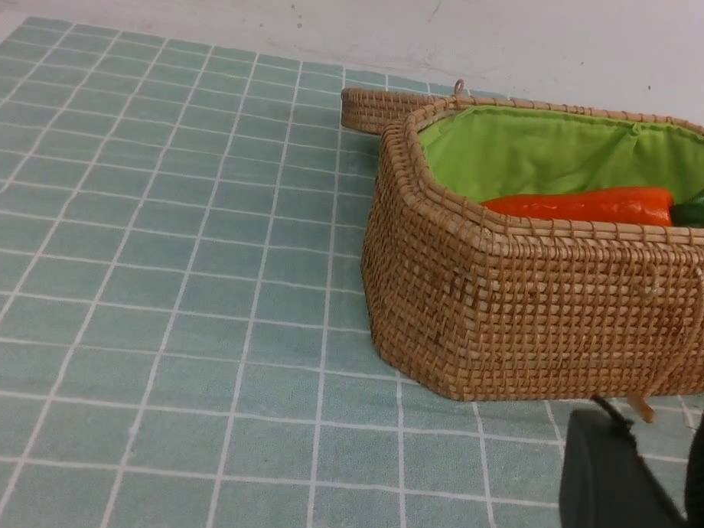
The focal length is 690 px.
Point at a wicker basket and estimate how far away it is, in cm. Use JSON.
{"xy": [530, 308], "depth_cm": 38.2}
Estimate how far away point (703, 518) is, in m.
0.107
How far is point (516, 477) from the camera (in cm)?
39.5
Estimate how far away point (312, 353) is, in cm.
43.9
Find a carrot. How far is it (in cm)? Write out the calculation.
Pixel: (622, 205)
Edges: (492, 199), (671, 206)
Size in pixels = √((671 − 492)² + (206 − 199)²) = 179 px
True size ≈ 11.9 cm
Distance = focal length × true size ÷ size in pixels = 690 × 11.9 ÷ 179 = 45.9 cm
